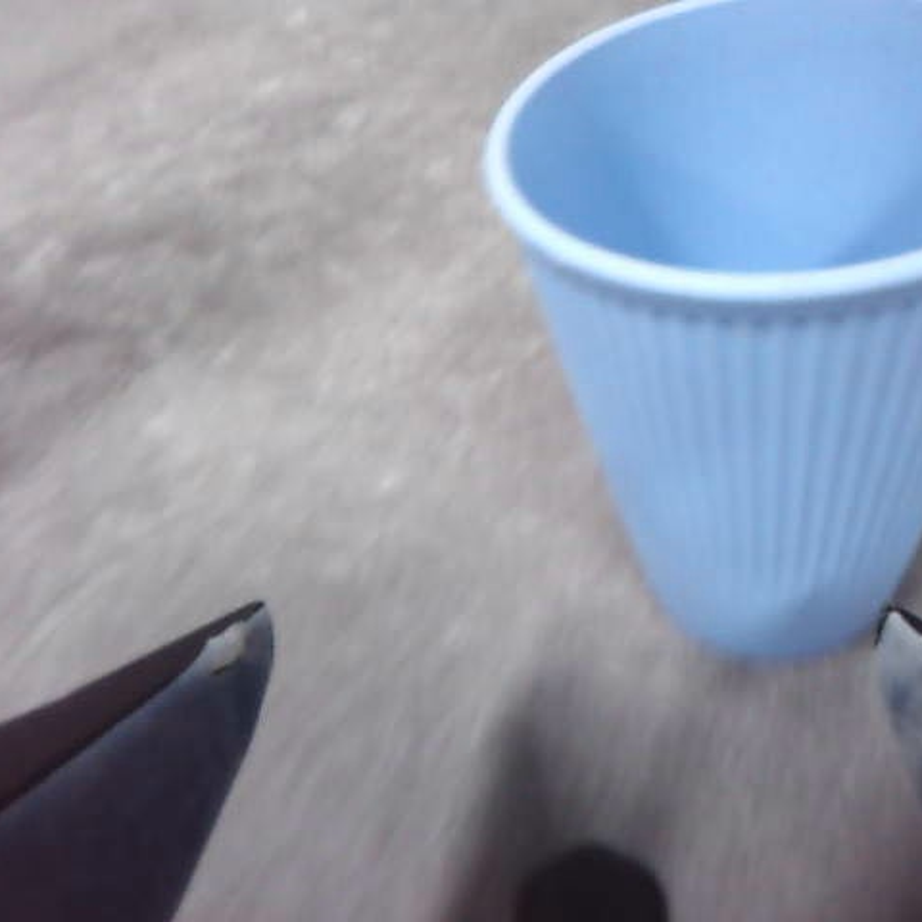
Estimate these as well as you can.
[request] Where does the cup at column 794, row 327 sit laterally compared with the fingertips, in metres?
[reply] right by 0.026 m
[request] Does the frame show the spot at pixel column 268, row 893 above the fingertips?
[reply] no
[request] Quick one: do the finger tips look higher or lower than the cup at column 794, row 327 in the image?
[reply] lower
